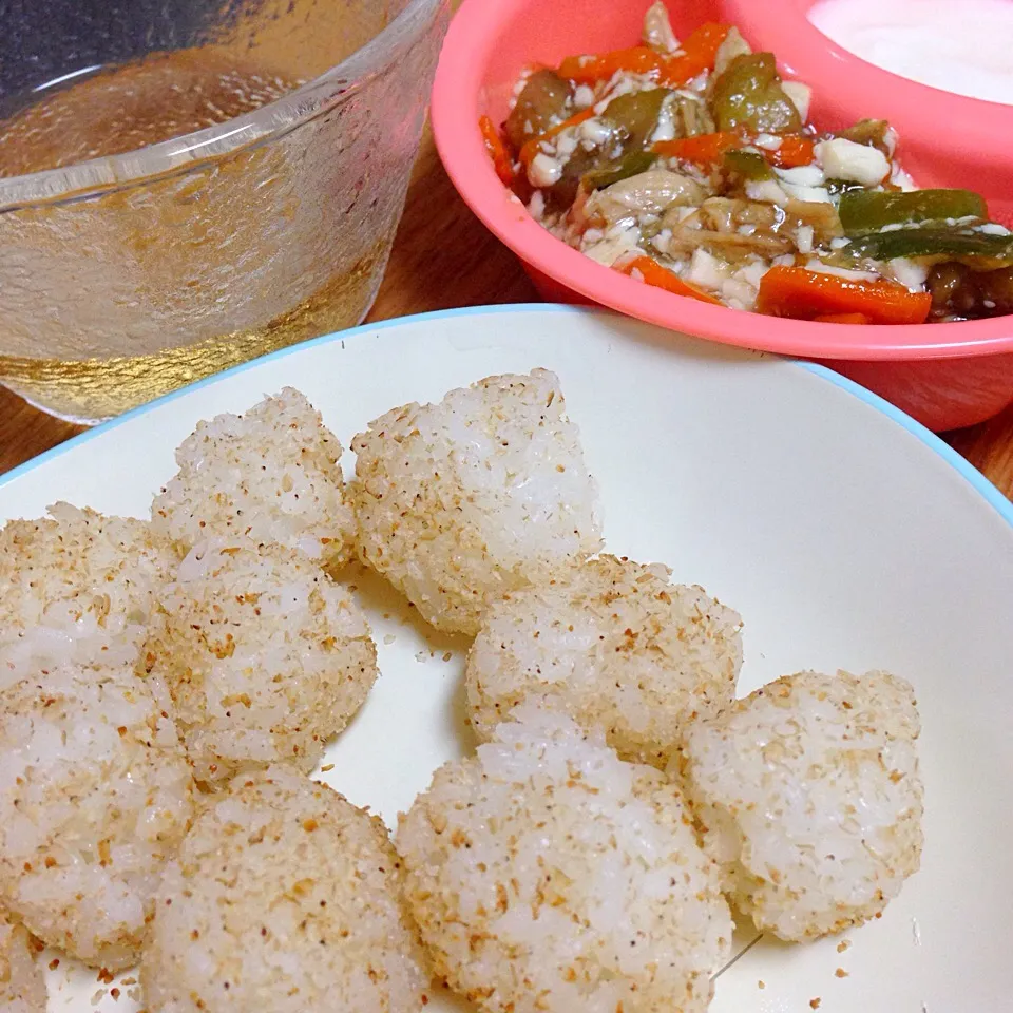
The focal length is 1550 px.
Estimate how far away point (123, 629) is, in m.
0.22
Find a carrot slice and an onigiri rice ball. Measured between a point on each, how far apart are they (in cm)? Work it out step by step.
Carrot slice: pixel (839, 298), depth ≈ 25.5 cm
Onigiri rice ball: pixel (607, 655), depth ≈ 21.1 cm
Difference in the image plane ≈ 6.8 cm
Depth difference = 25.5 − 21.1 = 4.4 cm
Total distance = √(difference in the image plane² + depth difference²) = √(6.8² + 4.4²) = 8.1 cm
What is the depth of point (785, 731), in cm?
19.8
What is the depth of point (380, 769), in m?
0.23
